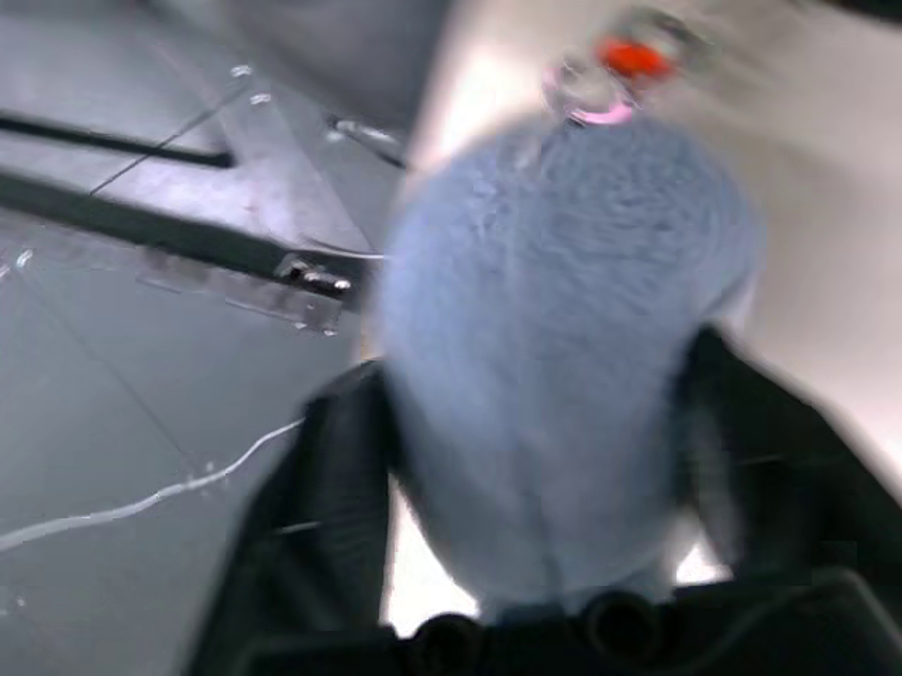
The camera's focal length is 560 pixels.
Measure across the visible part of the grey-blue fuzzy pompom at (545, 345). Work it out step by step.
True size ≈ 7.9 cm
Edge pixels: (472, 592), (610, 126)
Size in pixels = √((610 − 472)² + (592 − 126)²) = 486 px
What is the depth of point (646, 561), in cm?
8.5
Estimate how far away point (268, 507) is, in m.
0.068
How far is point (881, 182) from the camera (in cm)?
13.4
